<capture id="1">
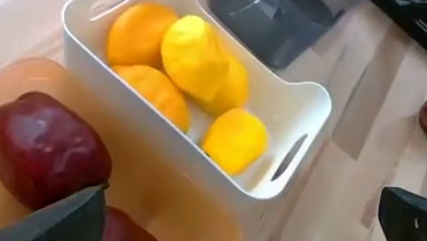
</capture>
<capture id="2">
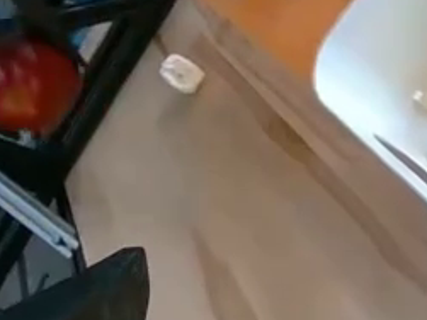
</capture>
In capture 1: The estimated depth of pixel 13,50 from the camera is 0.312 m.
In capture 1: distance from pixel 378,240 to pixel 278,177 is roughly 0.175 m
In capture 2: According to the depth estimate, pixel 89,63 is 0.640 m from the camera.
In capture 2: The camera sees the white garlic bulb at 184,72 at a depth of 0.468 m.
